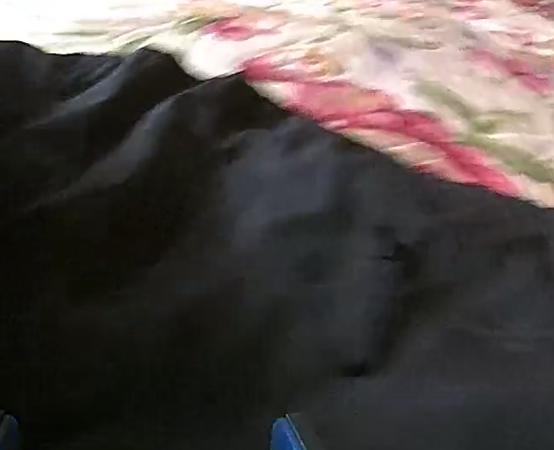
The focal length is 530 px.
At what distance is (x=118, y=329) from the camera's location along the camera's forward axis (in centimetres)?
14.0

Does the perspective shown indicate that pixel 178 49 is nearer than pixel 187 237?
No

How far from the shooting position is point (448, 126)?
46.6 cm

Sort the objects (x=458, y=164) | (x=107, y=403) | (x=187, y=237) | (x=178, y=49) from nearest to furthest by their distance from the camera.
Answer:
(x=107, y=403), (x=187, y=237), (x=458, y=164), (x=178, y=49)

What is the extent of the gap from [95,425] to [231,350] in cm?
4.6

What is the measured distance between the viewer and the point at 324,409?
0.143 m

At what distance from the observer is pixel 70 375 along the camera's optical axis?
12.4 centimetres

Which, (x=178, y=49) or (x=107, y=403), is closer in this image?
(x=107, y=403)

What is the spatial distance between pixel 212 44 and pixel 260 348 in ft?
1.559

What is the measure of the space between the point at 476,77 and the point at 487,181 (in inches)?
12.62

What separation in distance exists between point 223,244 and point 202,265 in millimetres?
15

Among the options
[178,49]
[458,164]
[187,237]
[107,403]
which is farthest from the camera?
[178,49]

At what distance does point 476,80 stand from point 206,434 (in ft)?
2.043

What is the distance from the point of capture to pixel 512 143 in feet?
1.539

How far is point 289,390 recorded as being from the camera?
0.477 ft

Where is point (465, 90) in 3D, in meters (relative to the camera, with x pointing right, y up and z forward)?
(0.226, 0.157, 0.578)

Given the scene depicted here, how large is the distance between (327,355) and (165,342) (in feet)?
0.163

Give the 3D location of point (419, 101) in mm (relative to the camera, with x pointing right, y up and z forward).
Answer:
(145, 122, 504)

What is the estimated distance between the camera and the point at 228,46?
566 mm

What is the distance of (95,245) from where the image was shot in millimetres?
155

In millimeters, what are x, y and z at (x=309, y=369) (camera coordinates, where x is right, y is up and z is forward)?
(10, -42, 152)

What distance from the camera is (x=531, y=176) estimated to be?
413 millimetres
